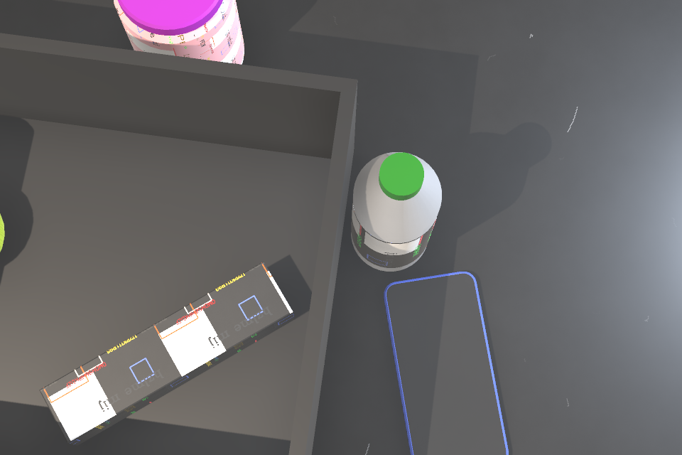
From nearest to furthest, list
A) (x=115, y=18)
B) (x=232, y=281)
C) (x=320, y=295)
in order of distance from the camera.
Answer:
(x=320, y=295), (x=232, y=281), (x=115, y=18)

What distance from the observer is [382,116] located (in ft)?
3.297

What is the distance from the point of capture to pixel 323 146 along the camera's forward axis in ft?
3.152

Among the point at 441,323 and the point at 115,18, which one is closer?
the point at 441,323

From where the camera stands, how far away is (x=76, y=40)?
1019 mm

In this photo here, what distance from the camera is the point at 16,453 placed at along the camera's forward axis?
0.939m

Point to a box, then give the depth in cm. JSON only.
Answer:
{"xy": [167, 355], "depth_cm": 91.7}

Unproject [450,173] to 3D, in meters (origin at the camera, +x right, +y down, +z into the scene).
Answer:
(0.089, -0.045, 0.994)

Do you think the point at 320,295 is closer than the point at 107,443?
Yes

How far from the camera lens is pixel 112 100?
92.0cm

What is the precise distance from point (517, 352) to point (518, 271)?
6.5cm

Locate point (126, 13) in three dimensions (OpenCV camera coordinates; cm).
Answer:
(-15.3, -15.3, 86.7)

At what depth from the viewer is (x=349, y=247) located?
38.58 inches

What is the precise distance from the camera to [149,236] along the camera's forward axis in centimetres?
97.8

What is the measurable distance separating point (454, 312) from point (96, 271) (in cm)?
28.7

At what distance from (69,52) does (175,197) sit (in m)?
0.185

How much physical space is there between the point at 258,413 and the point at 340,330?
9.2 cm

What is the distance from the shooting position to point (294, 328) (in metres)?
0.962
